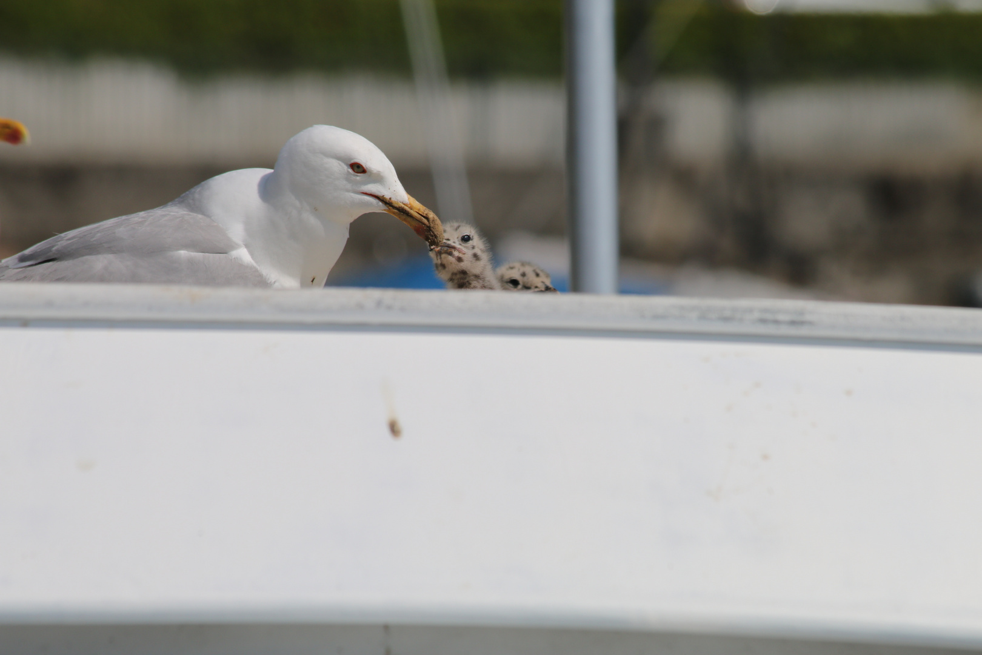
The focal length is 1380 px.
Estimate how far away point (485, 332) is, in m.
0.659
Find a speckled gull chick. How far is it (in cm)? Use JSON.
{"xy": [465, 258], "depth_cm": 102.1}
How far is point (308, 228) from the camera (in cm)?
95.3
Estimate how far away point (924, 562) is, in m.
0.629
